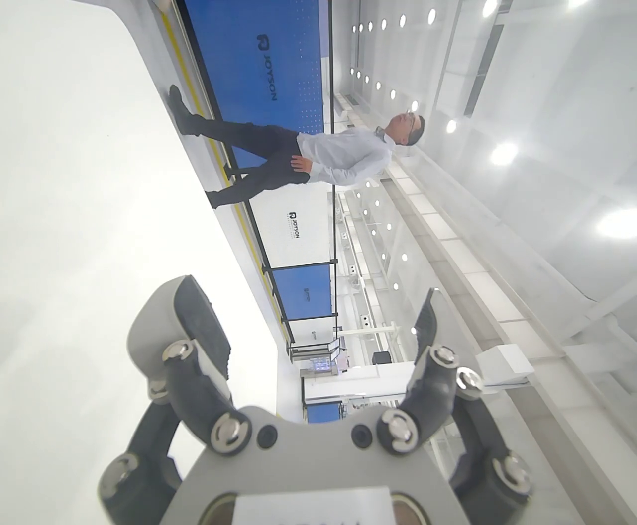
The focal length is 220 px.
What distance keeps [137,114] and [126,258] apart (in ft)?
0.52

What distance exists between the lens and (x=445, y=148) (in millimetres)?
3760

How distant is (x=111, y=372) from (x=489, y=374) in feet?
12.77

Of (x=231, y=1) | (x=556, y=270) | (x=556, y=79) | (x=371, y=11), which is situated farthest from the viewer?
(x=371, y=11)

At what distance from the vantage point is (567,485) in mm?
2260

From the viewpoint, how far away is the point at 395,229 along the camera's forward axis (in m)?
4.92

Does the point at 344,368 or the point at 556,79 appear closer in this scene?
the point at 556,79

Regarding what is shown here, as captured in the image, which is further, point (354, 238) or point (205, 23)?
point (354, 238)

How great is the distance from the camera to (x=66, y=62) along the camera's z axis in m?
0.17

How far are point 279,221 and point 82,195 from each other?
2.06 meters

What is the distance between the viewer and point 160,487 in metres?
0.06

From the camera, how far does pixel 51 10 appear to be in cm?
16.5

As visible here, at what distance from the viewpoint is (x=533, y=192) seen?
259.8cm

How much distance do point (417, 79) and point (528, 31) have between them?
195.3 cm

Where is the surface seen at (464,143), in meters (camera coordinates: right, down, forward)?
(2.331, -1.855, 3.371)

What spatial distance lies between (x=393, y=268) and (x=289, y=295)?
3102 millimetres

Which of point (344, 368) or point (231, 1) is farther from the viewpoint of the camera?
point (344, 368)

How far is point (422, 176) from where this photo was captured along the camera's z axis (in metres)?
4.42

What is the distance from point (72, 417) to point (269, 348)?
739 mm

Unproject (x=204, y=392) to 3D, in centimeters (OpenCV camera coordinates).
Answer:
(-3.3, 3.9, 6.8)

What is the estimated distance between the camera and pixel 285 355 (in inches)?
120.05

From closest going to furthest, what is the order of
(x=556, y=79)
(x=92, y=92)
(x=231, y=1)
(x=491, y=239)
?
(x=92, y=92) < (x=231, y=1) < (x=556, y=79) < (x=491, y=239)

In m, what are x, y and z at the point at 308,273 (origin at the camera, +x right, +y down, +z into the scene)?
(-0.032, 0.103, 2.642)
